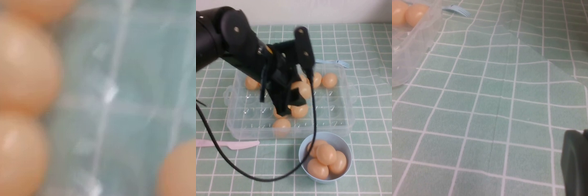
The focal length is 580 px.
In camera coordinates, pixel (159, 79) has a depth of 30 centimetres.
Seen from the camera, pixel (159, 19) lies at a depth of 31 centimetres.
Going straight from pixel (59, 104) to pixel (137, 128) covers 5 centimetres.
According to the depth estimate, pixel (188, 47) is 30 centimetres from the camera.
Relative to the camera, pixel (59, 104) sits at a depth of 32 centimetres.
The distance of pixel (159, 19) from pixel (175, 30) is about 1 centimetre.
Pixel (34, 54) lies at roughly 29 centimetres from the camera.
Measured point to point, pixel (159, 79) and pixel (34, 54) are 6 centimetres apart.
